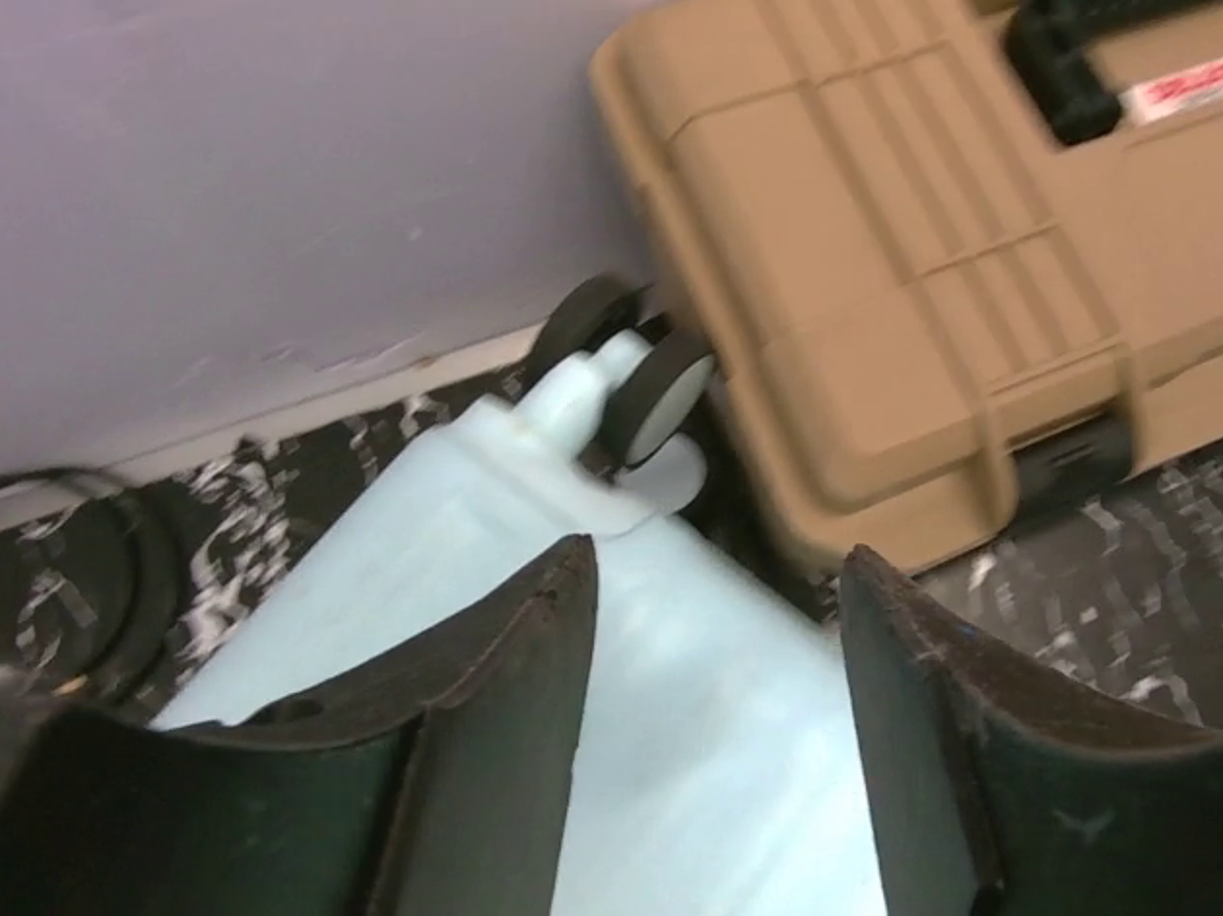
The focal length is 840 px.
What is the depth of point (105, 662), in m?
0.434
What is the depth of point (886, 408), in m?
0.270
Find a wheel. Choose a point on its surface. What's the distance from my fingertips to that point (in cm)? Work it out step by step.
Where the fingertips would meet: at (715, 558), depth ≈ 14.9 cm
Wheel: at (655, 400), depth ≈ 27.0 cm
Forward = object depth - fingertip depth = 27.0 - 14.9 = 12.1 cm
Right of the fingertips ≈ -2.1 cm
Down from the fingertips ≈ -3.6 cm
Straight-line distance = √(forward² + right² + down²) = √(12.1² + (-2.1)² + (-3.6)²) = 12.8 cm
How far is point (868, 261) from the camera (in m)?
0.285
